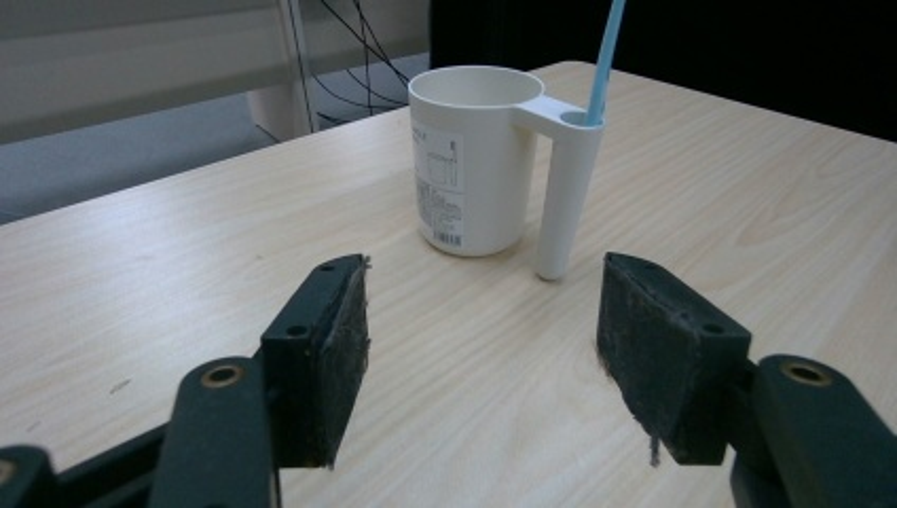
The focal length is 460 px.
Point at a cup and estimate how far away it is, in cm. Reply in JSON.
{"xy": [472, 159], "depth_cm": 24.1}
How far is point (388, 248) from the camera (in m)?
0.293
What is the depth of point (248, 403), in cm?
6.1
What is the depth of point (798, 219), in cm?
32.8
